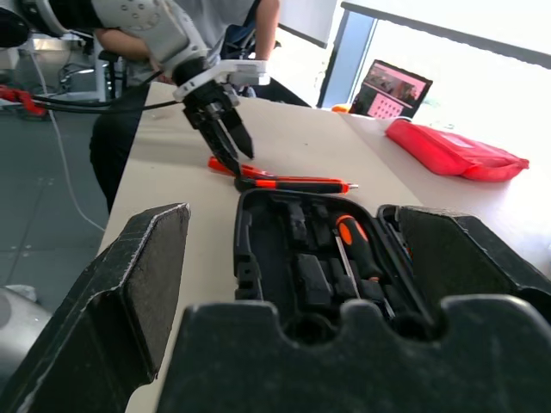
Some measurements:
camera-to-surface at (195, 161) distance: 43.1 centimetres
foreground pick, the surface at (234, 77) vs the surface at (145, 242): the surface at (145, 242)
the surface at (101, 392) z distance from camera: 5.7 centimetres
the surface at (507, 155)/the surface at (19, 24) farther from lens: the surface at (507, 155)
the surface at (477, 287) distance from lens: 6.5 centimetres
